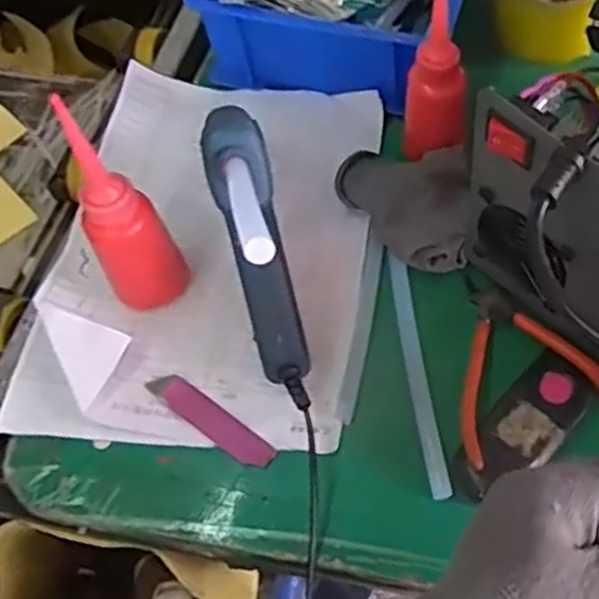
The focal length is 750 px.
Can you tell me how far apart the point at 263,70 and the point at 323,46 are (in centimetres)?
6.2

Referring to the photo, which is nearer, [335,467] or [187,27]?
[335,467]

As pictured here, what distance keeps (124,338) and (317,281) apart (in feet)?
0.418

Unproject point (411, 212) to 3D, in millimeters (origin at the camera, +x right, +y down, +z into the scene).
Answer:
(81, -61, 521)

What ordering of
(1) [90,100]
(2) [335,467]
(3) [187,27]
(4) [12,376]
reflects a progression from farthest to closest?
1. (1) [90,100]
2. (3) [187,27]
3. (4) [12,376]
4. (2) [335,467]

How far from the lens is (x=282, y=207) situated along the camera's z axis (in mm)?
568

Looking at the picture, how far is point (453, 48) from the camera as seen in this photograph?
49.2 cm

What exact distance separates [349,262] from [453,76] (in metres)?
0.149

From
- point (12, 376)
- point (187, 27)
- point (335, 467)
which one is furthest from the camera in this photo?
point (187, 27)

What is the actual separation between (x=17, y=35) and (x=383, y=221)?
0.754m

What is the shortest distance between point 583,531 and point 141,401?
30.7 cm

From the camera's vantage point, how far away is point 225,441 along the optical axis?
0.490 meters

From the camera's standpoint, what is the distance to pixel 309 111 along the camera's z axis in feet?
2.011

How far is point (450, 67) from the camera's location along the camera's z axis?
500 millimetres

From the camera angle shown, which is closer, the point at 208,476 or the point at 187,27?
the point at 208,476

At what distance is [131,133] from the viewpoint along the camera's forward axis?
0.604 meters

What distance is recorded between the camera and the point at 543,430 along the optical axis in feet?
1.414

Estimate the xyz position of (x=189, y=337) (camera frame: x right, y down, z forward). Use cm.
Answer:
(-6.8, 2.5, 53.1)

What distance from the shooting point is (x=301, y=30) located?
57.3 centimetres

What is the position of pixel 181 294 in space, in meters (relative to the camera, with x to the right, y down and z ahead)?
(-0.075, -0.004, 0.547)

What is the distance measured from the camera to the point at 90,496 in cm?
48.2

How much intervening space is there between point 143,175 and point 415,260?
21.4 cm

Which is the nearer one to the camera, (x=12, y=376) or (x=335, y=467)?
(x=335, y=467)
